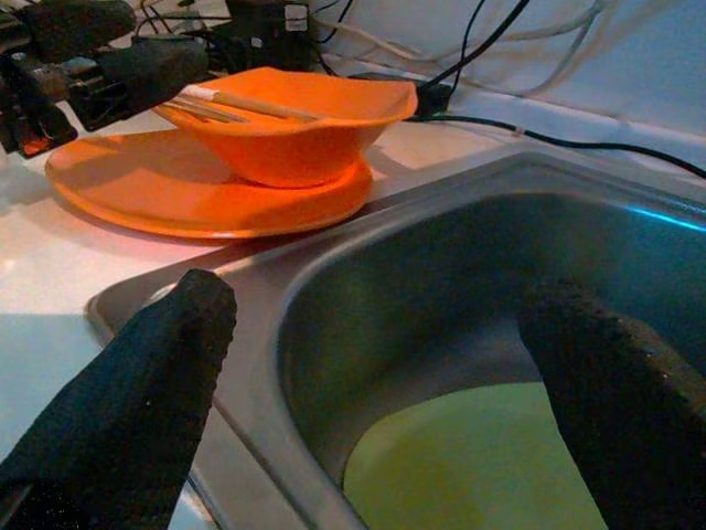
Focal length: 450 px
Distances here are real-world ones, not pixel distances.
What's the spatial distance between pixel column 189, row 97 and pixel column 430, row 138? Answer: About 25.6 cm, straight-line.
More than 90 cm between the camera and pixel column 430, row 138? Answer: No
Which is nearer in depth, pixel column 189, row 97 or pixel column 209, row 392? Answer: Pixel column 209, row 392 is in front.
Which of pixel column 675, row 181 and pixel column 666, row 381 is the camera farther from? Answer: That would be pixel column 675, row 181.
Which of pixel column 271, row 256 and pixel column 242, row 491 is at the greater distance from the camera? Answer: Pixel column 271, row 256, by depth.
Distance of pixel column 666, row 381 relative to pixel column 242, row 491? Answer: About 12.2 cm, straight-line.
